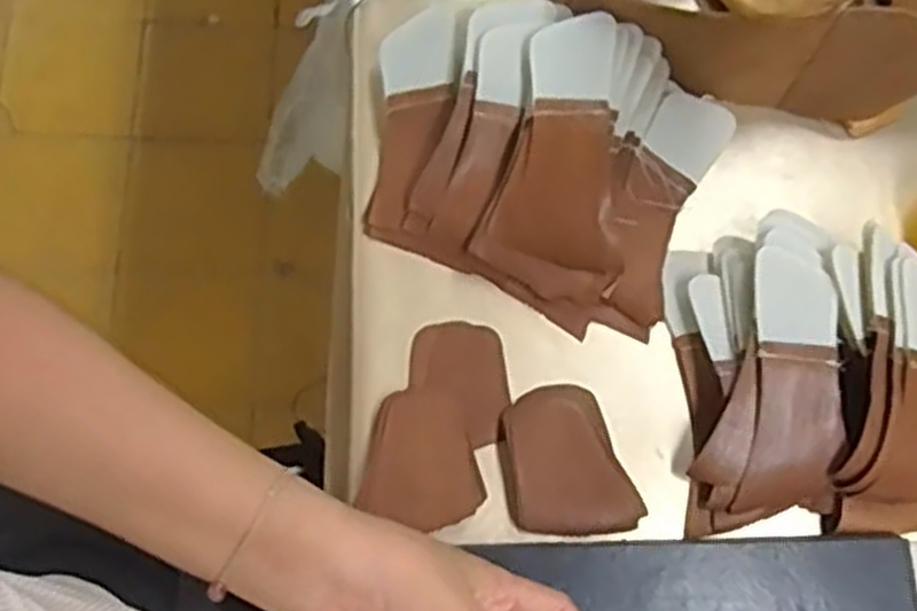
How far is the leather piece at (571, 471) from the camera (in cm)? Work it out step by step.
Edge pixels: (571, 385), (571, 538)
True size: about 8.7 cm
Size in pixels = 538 - 385 = 153 px
Focal length: about 920 px
Depth = focal length * true size / size in pixels = 920 * 8.7 / 153 = 52.3 cm
